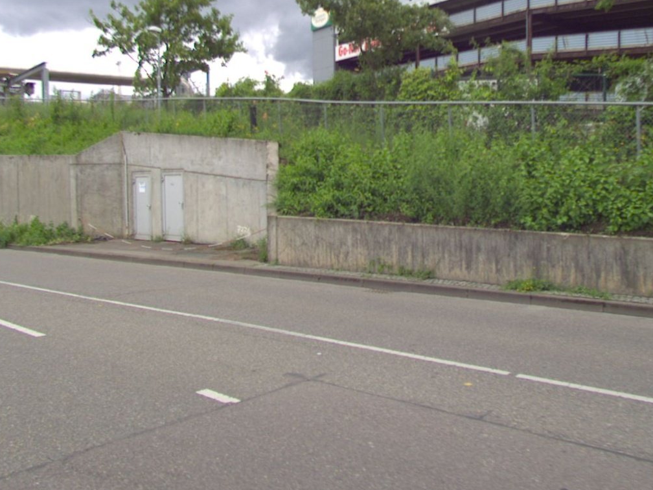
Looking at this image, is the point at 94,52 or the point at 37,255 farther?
the point at 94,52

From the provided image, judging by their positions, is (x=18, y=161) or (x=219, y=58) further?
(x=219, y=58)

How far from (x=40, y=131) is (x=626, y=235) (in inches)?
939

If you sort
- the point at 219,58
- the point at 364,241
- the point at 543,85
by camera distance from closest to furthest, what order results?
the point at 364,241 < the point at 543,85 < the point at 219,58

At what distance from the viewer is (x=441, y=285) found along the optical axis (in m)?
9.97

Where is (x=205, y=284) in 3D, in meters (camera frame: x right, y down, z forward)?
(-1.94, 0.61, 10.58)

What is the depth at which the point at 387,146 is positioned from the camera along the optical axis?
13855 mm

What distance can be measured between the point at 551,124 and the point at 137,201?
485 inches

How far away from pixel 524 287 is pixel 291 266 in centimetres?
474

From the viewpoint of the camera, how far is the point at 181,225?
18228 mm

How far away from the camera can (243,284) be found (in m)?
10.9

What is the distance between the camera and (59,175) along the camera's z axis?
820 inches

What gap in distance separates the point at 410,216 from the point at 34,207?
15699mm

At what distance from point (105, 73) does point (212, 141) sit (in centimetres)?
3430

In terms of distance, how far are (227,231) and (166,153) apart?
3422 mm

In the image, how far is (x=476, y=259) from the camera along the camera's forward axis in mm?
10161

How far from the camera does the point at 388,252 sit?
37.0ft

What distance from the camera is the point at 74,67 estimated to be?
152 ft

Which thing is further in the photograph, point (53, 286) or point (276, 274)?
point (276, 274)

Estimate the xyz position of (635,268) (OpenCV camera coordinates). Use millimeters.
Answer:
(4160, 309, 8584)

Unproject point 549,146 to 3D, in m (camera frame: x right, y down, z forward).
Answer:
(3.78, -1.61, 10.69)

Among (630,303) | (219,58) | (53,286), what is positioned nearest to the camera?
(630,303)

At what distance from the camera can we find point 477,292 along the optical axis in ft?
31.4
